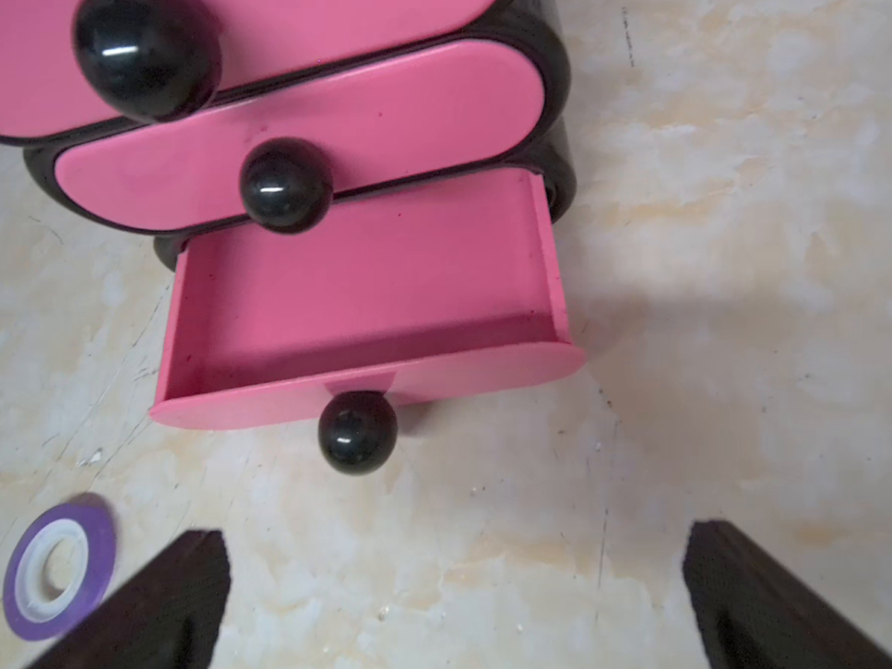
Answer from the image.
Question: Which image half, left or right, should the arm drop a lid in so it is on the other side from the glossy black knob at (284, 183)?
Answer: right

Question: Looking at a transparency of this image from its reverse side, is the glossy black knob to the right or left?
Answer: right

